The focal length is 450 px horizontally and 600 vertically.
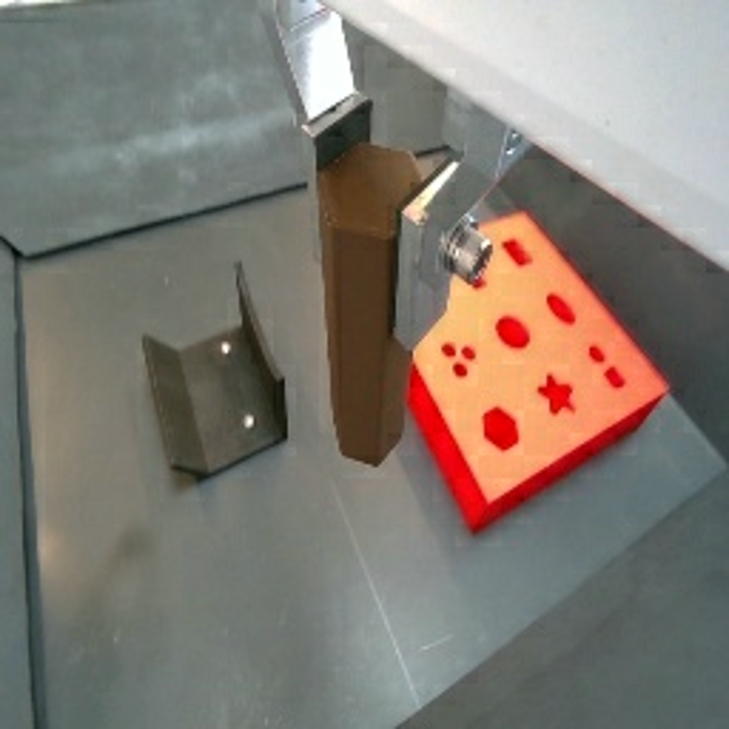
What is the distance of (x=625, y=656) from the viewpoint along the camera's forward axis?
12.06 inches

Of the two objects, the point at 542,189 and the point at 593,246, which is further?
the point at 542,189

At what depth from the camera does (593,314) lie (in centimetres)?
48.2

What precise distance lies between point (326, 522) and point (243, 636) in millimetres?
96

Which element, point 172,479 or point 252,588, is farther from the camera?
point 172,479

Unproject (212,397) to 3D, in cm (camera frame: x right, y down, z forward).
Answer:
(-14.3, 2.5, 44.0)

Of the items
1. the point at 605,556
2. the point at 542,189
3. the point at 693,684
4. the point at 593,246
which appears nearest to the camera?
the point at 693,684

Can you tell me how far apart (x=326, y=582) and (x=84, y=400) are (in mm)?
275

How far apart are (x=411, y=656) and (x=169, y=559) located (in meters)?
0.207

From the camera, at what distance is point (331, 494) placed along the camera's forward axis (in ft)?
1.344

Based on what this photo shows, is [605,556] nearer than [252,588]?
No

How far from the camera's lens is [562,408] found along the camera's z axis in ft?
1.367

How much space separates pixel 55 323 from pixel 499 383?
0.469 metres

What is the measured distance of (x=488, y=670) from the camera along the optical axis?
1.098ft

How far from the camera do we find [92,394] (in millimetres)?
438

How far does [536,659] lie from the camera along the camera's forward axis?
33.0cm

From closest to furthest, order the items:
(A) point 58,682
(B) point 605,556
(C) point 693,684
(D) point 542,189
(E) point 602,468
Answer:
1. (C) point 693,684
2. (A) point 58,682
3. (B) point 605,556
4. (E) point 602,468
5. (D) point 542,189

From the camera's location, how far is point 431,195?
11.2 centimetres

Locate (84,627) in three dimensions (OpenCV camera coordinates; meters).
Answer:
(-0.210, 0.153, 0.339)

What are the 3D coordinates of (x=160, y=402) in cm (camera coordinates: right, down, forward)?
(-17.6, 2.6, 39.9)

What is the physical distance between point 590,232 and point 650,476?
9.45 inches

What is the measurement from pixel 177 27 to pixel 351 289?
0.571 meters

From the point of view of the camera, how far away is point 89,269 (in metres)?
0.520
